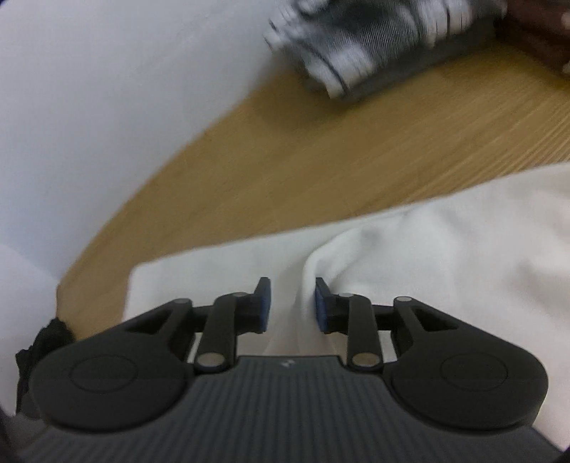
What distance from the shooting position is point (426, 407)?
41 mm

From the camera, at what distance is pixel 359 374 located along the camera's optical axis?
0.057m

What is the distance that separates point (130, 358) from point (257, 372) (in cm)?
3.3

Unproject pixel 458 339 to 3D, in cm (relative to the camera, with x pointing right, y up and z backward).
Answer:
(4.8, -2.7, -6.1)

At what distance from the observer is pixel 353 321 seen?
0.280 feet

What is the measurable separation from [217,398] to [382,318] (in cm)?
7.0

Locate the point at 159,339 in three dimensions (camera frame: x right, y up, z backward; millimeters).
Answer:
(-36, -27, -63)

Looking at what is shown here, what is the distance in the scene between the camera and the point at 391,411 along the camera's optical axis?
0.136 feet

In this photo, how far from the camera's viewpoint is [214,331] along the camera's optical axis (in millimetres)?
75

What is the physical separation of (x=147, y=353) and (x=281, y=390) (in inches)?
1.40

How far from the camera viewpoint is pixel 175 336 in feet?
0.233

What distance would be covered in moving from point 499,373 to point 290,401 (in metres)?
0.052

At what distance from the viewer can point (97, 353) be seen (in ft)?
0.173

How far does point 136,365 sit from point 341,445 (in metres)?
0.049

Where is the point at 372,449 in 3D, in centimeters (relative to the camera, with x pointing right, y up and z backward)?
(1.4, -3.6, -3.4)

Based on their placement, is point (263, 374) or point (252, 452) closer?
point (252, 452)

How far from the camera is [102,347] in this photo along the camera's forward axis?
5.6 cm

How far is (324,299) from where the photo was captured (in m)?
0.114

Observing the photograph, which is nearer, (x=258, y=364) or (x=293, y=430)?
(x=293, y=430)
